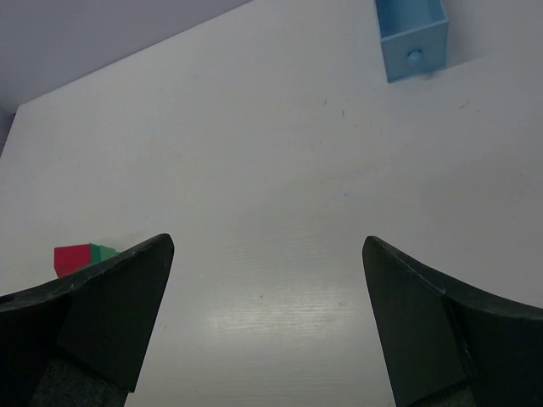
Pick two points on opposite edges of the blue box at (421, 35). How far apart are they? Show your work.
Physical size ≈ 7.3 cm
Endpoints: (381, 41), (447, 32)
Size in pixels = √((447 - 381)² + (41 - 32)²) = 67 px
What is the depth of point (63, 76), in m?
0.81
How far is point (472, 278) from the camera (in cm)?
32.7
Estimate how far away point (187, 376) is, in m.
0.41
